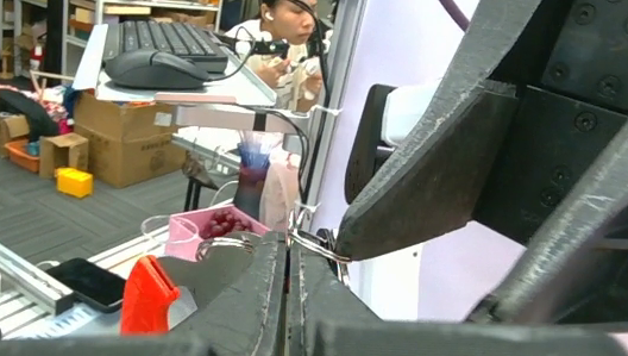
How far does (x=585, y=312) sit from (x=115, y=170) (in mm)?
3079

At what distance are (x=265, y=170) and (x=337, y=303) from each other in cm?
93.0

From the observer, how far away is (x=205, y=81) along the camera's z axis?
0.545m

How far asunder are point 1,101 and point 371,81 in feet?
10.620

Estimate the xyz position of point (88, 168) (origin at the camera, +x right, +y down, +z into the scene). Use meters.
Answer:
(-1.366, -0.057, 3.024)

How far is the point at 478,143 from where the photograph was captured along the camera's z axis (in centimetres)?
15.5

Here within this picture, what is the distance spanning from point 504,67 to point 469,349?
0.130 m

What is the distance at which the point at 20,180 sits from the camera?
2.789 metres

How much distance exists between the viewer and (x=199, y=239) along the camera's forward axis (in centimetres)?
82.3

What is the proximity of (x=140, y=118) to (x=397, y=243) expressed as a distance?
3027mm

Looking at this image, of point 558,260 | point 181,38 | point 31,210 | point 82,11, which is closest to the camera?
point 558,260

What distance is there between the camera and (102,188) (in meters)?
2.922

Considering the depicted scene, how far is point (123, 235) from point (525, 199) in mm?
2528

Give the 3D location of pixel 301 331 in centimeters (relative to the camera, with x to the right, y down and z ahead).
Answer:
(-0.2, 2.4, 7.9)

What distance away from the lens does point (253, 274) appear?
108 mm

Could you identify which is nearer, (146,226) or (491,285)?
(491,285)

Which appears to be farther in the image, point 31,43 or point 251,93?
point 31,43

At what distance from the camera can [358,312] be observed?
0.088 metres

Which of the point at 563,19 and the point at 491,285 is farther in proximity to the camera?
the point at 491,285

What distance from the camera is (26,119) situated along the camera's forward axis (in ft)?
10.148

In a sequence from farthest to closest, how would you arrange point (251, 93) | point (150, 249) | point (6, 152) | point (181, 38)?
point (6, 152), point (150, 249), point (181, 38), point (251, 93)

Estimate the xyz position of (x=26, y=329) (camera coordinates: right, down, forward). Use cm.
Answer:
(-38.7, 20.4, 66.3)

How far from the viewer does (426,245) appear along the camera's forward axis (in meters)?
0.759
